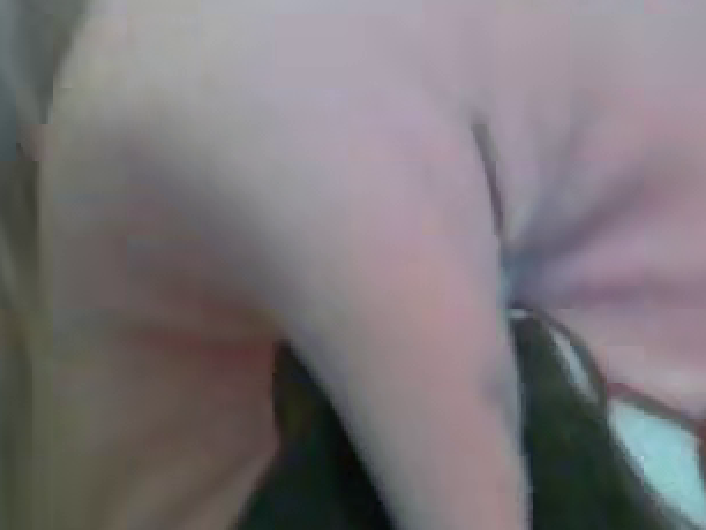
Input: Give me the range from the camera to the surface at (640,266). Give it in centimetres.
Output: Approximately 11.0 centimetres.
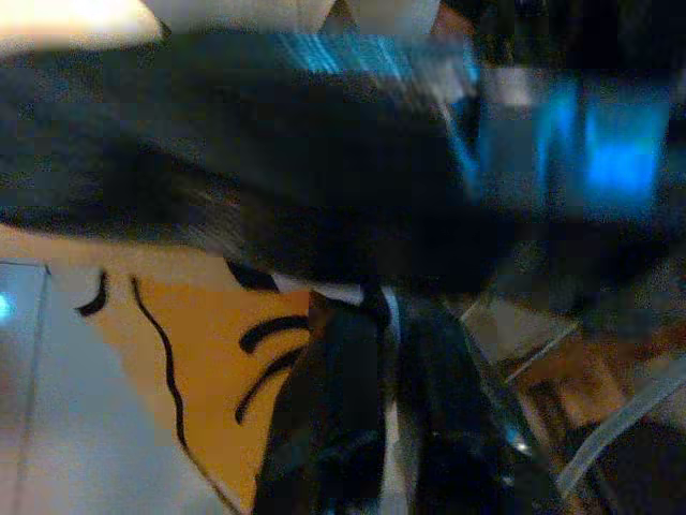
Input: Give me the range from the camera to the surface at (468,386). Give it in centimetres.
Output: Approximately 6.6 centimetres.
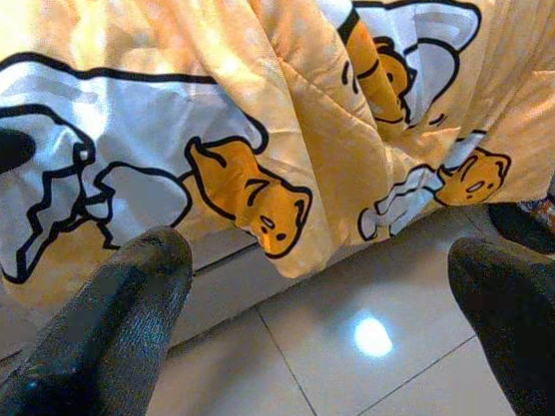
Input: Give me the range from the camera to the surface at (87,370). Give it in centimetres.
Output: Approximately 5.8 centimetres.
